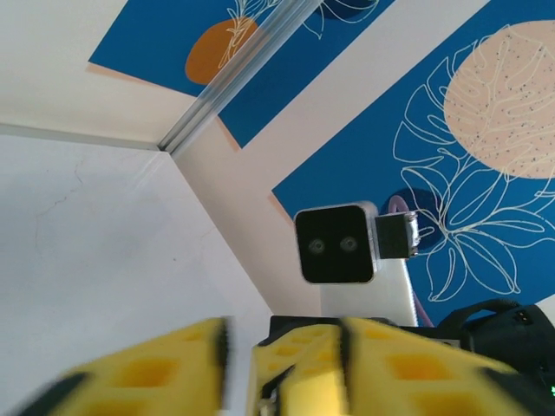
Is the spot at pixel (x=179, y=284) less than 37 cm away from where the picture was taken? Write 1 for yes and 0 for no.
0
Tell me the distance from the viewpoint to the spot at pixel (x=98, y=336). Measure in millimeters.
Approximately 386 mm
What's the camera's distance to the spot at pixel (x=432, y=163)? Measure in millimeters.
Approximately 577 mm
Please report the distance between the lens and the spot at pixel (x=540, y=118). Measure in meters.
Approximately 0.510 m
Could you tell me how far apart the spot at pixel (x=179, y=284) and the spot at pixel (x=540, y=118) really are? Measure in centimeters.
Approximately 60.6 cm
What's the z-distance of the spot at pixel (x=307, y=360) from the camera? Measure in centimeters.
Approximately 11.9 cm
